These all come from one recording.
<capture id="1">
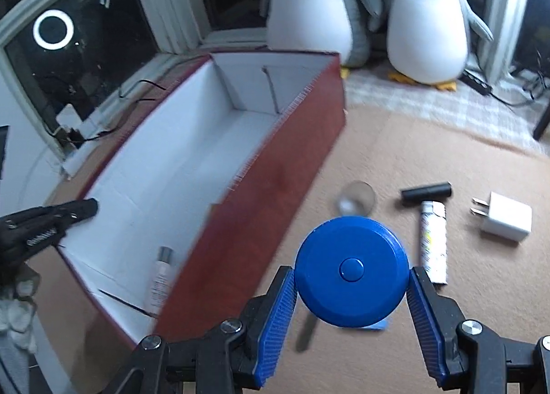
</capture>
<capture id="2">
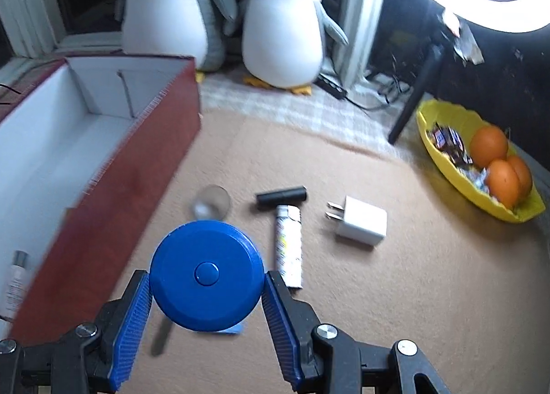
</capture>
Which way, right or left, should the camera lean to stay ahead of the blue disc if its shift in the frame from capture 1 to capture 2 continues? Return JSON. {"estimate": "left"}
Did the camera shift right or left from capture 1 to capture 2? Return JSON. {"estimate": "right"}
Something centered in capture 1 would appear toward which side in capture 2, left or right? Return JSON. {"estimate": "left"}
